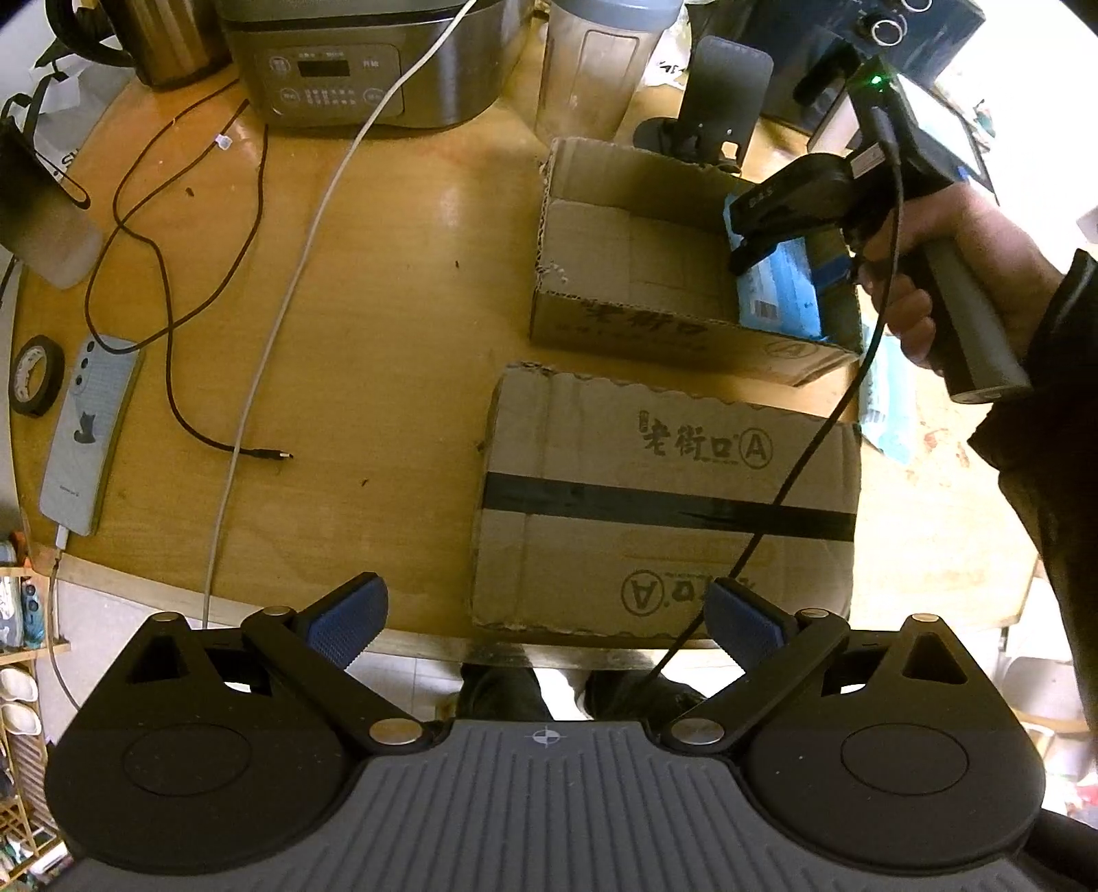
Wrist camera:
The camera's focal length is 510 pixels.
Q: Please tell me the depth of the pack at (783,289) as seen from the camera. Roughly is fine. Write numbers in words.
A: thirty centimetres
